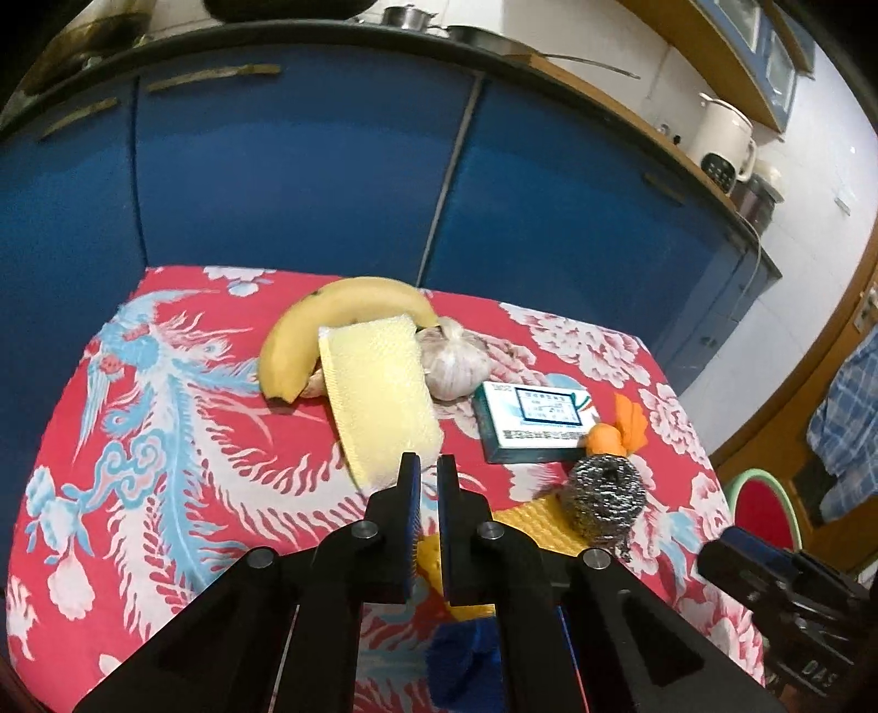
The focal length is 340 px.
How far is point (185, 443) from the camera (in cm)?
15.2
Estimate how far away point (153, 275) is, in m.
0.241
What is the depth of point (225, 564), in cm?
11.8
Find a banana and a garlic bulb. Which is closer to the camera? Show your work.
Banana: pixel (288, 357), depth ≈ 18.0 cm
Garlic bulb: pixel (455, 360), depth ≈ 20.5 cm
Comparison: 18.0 < 20.5
Closer: banana
